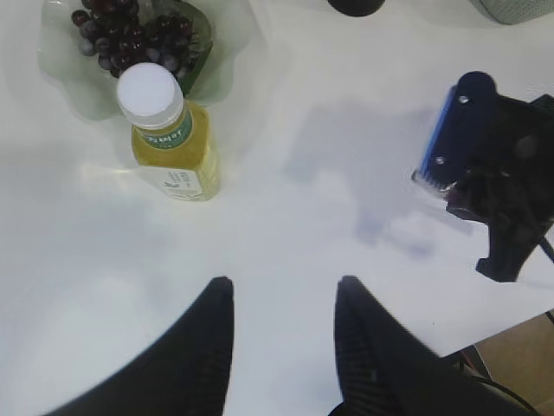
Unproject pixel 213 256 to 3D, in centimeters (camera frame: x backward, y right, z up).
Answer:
(-45.7, -6.9, -6.7)

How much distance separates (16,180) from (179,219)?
7.11 inches

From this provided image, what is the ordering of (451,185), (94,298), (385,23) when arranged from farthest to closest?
(385,23), (94,298), (451,185)

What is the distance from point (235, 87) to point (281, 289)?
0.239 m

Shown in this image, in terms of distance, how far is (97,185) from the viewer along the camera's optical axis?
46.8cm

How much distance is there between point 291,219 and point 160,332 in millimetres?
179

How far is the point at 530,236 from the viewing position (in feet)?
0.934

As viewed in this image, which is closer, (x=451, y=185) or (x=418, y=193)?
(x=451, y=185)

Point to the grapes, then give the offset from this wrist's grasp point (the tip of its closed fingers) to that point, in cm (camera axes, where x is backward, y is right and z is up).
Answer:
(130, 35), offset (-32.9, -15.7, 19.7)

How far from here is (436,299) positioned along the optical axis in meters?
0.458

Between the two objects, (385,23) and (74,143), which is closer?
(74,143)

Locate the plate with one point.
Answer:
(229, 65)

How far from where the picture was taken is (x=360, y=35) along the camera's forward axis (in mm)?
527

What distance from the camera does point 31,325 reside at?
433 mm

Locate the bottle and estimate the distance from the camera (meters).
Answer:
(169, 139), 0.311 meters

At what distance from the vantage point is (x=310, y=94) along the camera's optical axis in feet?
1.661

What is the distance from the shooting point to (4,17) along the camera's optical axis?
0.510 metres

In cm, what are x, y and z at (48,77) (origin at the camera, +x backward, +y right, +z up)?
(-49.6, -26.5, 13.3)

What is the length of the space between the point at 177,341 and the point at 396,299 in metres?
0.408

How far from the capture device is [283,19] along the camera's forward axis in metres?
0.528
